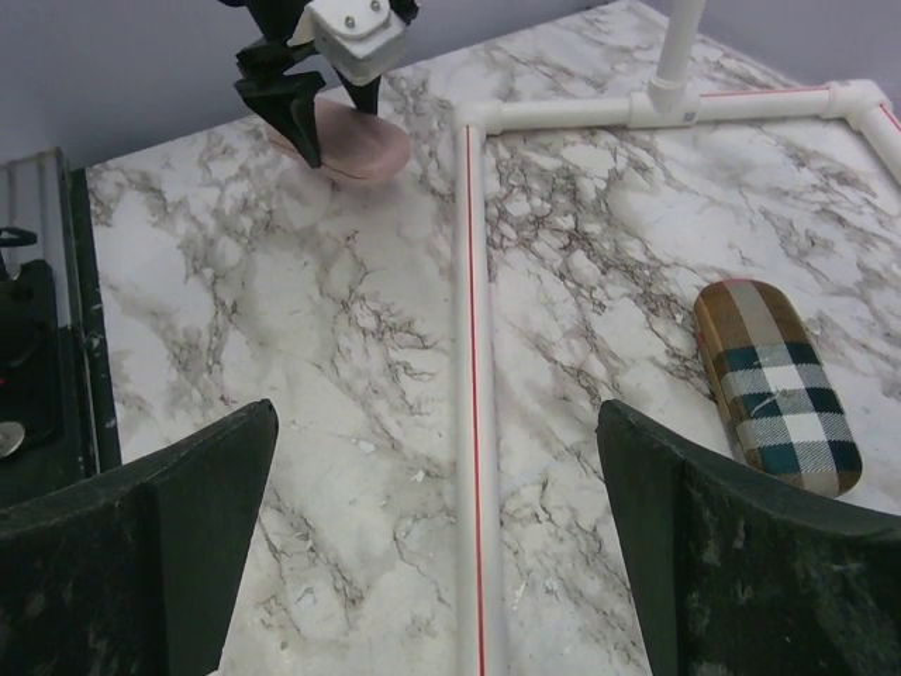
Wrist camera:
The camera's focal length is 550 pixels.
Robot, is the white pipe located at <480, 633> under 10 cm from your finger tips?
Answer:
No.
